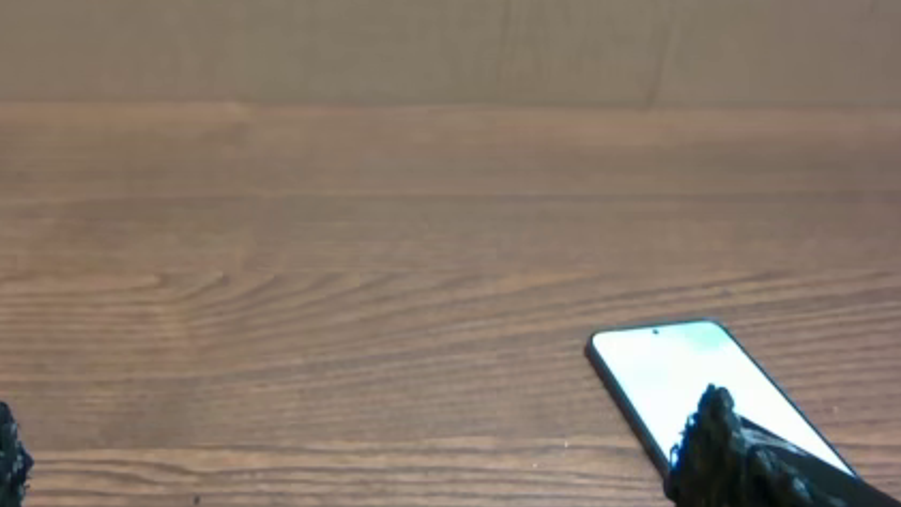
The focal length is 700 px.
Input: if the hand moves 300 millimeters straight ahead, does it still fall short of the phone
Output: nope
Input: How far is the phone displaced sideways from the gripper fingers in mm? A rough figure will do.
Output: 144 millimeters right
